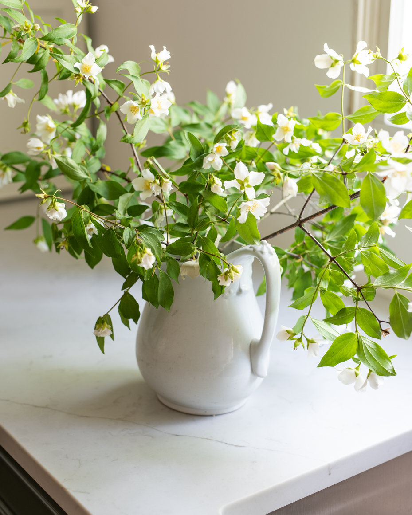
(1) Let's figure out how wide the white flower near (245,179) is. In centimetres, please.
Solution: approximately 3.4 cm
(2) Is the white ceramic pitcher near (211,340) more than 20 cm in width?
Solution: no
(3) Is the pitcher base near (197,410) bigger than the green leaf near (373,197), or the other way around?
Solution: the pitcher base
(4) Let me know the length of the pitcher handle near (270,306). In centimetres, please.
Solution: approximately 14.6 cm
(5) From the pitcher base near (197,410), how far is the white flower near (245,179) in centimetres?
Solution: approximately 30.8 cm
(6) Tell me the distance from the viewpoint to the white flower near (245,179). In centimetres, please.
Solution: approximately 78.4 cm
